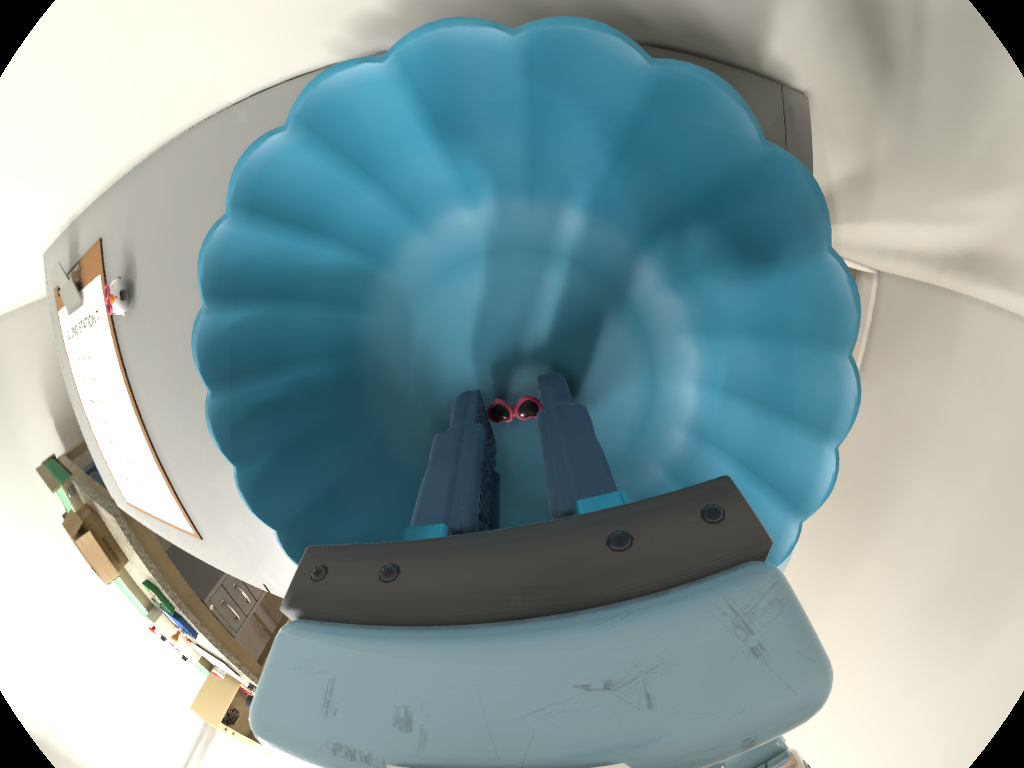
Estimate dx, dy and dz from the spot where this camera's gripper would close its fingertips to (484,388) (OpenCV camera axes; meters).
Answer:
(-0.014, -0.009, 0.007)

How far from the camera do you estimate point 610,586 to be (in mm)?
49

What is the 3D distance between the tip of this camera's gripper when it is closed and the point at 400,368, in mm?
56

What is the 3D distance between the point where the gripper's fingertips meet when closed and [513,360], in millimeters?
21

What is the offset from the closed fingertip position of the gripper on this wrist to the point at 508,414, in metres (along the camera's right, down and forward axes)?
(-0.003, 0.001, -0.005)

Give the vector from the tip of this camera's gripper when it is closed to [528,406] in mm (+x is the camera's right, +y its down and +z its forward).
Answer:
(5, -2, -7)

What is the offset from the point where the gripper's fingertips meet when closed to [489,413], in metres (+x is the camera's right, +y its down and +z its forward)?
(-0.011, 0.001, -0.003)

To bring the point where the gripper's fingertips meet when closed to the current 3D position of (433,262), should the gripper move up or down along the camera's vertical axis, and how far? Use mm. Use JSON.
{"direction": "up", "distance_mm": 61}

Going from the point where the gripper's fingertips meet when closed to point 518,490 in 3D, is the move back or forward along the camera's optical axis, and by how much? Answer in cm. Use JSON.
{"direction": "forward", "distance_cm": 2.6}

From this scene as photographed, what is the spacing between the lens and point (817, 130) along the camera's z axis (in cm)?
12.1

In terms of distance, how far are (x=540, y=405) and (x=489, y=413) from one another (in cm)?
2.2

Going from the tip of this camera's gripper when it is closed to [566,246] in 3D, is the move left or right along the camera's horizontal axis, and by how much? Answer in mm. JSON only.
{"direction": "right", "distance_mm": 20}

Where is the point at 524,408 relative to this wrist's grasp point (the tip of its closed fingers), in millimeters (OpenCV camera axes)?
(4, -1, -7)

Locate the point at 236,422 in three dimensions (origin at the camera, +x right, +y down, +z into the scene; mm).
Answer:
(-108, 15, 112)

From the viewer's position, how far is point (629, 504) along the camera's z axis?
0.063 meters

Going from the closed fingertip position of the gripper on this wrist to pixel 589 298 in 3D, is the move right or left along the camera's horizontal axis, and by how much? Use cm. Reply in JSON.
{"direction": "right", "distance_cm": 3.0}

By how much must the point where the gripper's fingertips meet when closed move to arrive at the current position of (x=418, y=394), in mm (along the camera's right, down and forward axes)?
(-45, -6, 11)

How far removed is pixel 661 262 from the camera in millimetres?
123
